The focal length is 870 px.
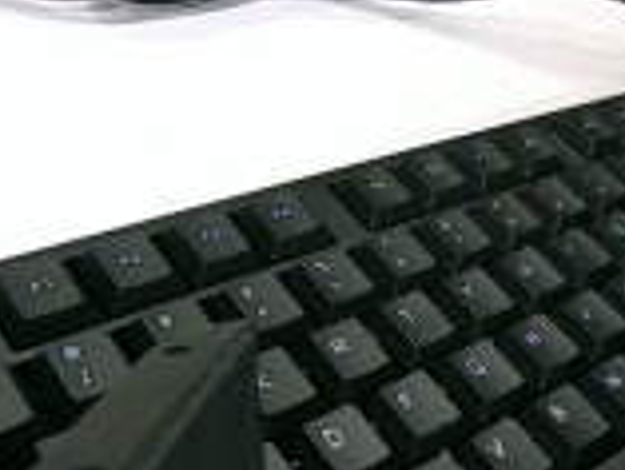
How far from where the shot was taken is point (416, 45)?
0.336m

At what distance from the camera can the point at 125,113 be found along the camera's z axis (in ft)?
0.893

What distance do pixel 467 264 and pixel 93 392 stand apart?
0.094 metres

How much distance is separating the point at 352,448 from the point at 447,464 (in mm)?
19

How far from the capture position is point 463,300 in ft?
0.656

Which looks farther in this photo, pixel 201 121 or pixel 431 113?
pixel 431 113

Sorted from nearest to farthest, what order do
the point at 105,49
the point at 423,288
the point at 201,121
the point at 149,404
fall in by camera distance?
the point at 149,404
the point at 423,288
the point at 201,121
the point at 105,49

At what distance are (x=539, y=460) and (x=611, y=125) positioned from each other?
0.141 meters

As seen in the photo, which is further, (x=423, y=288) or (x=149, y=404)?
(x=423, y=288)

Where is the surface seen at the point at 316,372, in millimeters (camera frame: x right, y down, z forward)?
(1, 29, 184)

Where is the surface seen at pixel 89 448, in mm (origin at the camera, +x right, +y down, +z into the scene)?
(-18, 18, 74)

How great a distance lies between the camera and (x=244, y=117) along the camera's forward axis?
28.1 centimetres

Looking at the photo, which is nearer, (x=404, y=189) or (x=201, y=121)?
(x=404, y=189)

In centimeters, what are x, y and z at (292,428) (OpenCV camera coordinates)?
(-0.4, 3.9, 17.3)

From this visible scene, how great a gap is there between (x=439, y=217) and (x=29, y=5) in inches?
6.46

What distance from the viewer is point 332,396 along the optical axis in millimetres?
180

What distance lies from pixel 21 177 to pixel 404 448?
0.130 m

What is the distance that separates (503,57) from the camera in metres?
0.342

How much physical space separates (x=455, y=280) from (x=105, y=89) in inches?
5.18

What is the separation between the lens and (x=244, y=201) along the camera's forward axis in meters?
0.215

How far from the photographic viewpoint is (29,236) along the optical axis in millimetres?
228

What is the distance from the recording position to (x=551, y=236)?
225mm

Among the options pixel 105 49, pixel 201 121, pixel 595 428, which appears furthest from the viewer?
pixel 105 49
